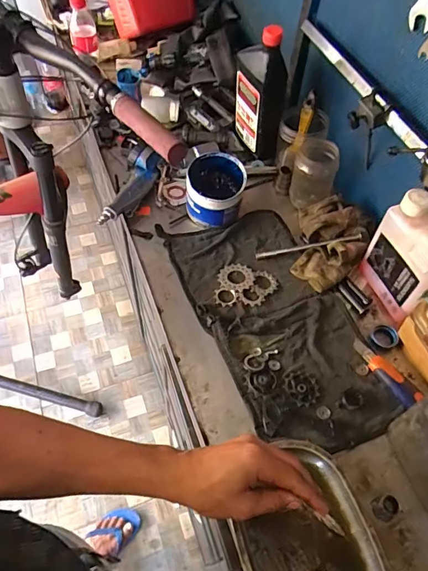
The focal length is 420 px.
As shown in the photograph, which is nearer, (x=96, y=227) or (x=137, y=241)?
(x=137, y=241)

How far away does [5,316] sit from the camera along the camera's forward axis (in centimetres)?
156.8

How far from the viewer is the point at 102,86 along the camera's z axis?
57.3 centimetres

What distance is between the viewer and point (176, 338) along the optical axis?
2.118ft

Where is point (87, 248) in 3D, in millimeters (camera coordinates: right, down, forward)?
(-532, -157, 1775)

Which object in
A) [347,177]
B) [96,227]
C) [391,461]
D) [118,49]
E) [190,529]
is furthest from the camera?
[96,227]

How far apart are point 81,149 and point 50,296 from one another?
0.815 metres

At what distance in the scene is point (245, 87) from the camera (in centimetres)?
79.1

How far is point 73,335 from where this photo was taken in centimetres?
155.5

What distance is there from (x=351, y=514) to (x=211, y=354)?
0.887ft

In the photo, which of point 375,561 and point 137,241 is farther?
point 137,241

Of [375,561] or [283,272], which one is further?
[283,272]

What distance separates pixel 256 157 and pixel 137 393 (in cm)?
94.6

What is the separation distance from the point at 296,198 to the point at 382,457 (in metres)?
0.456

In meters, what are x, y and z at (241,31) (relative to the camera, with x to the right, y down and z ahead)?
(0.066, -0.597, 0.993)

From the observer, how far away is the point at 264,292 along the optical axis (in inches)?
26.92

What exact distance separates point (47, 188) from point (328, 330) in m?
0.609

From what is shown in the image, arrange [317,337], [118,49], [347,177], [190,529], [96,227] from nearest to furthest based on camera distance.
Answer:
[317,337], [347,177], [118,49], [190,529], [96,227]

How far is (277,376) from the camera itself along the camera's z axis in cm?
60.7

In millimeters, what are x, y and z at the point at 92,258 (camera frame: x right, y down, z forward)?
(-506, -113, 1749)

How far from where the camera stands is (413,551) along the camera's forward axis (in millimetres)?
496

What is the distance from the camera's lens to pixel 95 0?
1.091 m

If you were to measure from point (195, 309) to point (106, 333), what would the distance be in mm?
980
